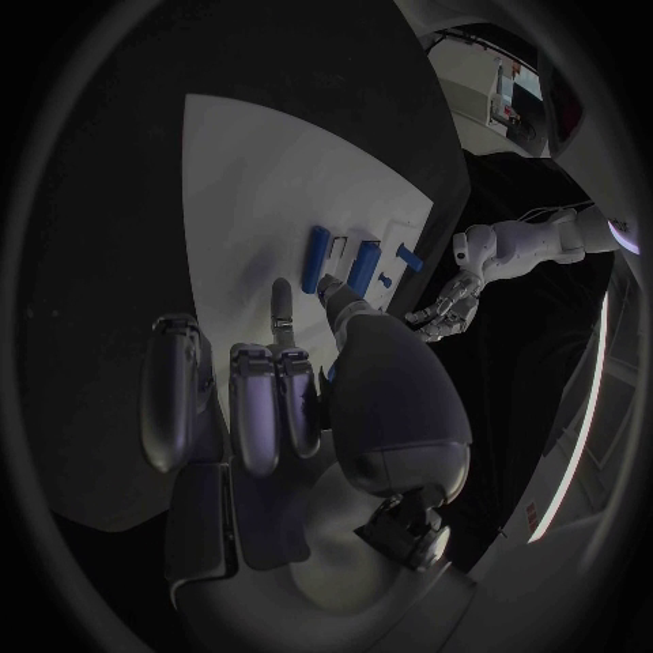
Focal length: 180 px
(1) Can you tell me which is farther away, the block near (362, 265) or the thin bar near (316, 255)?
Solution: block
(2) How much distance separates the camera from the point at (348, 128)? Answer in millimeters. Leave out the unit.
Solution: 111
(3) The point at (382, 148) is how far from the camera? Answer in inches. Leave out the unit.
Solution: 5.6
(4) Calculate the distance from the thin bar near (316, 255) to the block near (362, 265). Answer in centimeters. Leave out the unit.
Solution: 6.1
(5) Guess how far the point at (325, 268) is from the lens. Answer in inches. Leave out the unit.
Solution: 6.8
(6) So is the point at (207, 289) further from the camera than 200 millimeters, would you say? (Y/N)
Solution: N.
